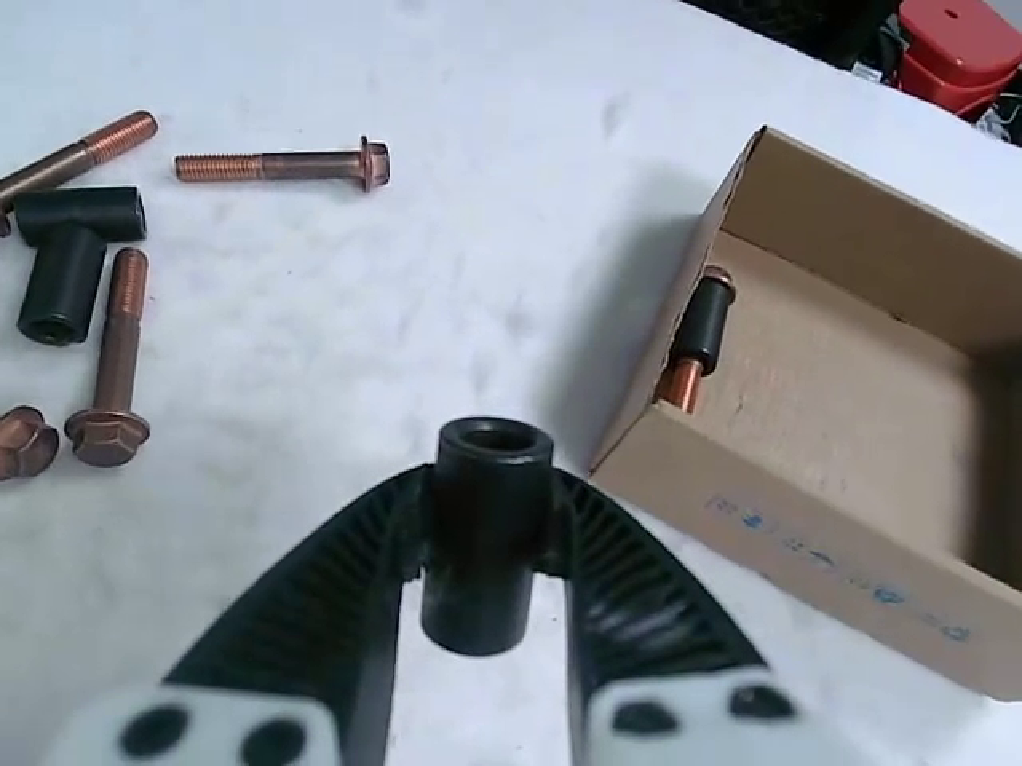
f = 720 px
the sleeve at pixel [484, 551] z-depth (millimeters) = 118
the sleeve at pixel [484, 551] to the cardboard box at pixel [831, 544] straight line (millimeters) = 113
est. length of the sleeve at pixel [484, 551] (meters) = 0.041
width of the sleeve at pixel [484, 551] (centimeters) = 2.1
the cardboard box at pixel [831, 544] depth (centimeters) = 18.7
